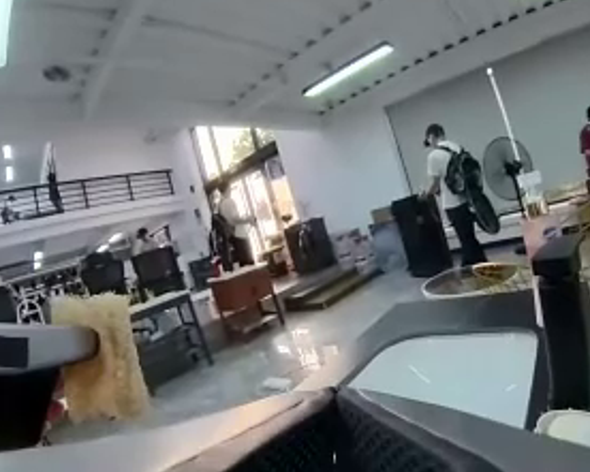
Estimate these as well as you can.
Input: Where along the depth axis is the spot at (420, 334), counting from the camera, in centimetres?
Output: Close to 63.2 centimetres.
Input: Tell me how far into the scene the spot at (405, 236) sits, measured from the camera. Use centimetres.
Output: Depth: 395.8 centimetres.
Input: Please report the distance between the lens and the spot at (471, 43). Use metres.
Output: Close to 3.695 metres.
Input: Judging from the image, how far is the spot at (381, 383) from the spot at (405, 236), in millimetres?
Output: The distance is about 3679 millimetres.
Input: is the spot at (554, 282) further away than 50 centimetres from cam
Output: no
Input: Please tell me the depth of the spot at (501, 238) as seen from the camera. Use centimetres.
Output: I'd estimate 383.0 centimetres.
